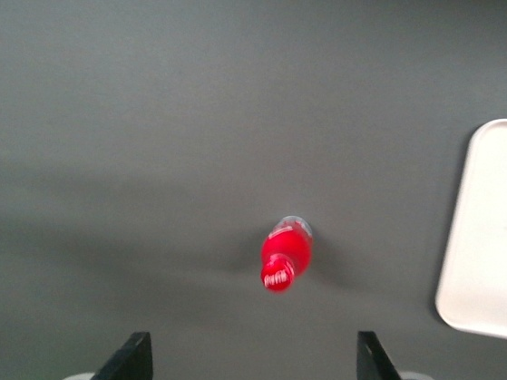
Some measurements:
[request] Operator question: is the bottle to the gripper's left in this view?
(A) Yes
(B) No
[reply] (B) No
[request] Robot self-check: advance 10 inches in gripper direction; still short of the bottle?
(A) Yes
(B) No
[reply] (B) No
